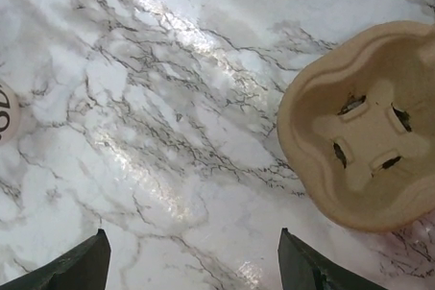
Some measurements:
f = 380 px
To bring the tool in line with the carrier at pixel (388, 126), nudge it right.
